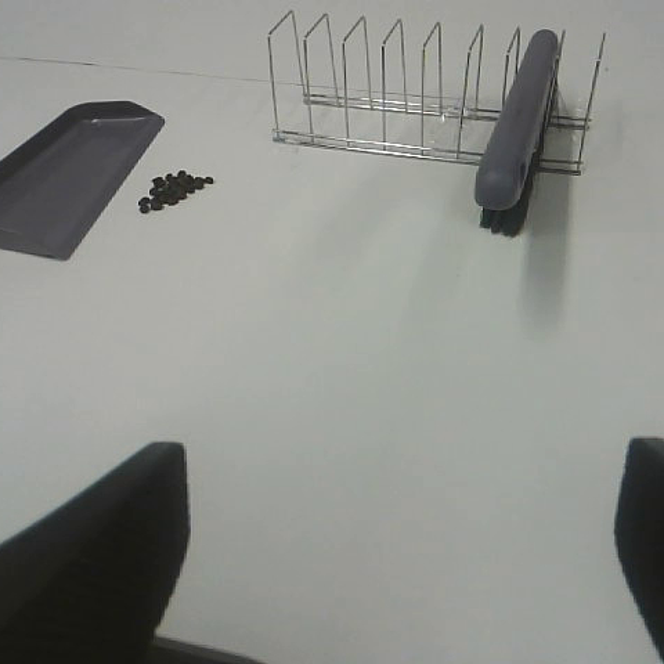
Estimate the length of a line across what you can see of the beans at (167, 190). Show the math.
Physical size ≈ 6.1 cm
Edge pixels: (138, 201), (205, 177)
Size in pixels = √((205 - 138)² + (201 - 177)²) = 71 px
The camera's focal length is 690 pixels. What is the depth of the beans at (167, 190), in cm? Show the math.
Distance = focal length × physical size / size in pixels = 690 × 6.1 / 71 = 59.3 cm
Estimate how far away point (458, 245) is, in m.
0.56
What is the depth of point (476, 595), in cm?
36.2
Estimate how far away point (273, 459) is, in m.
0.42
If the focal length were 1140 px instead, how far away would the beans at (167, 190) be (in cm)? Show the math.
Distance = focal length × physical size / size in pixels = 1140 × 6.1 / 71 = 97.9 cm
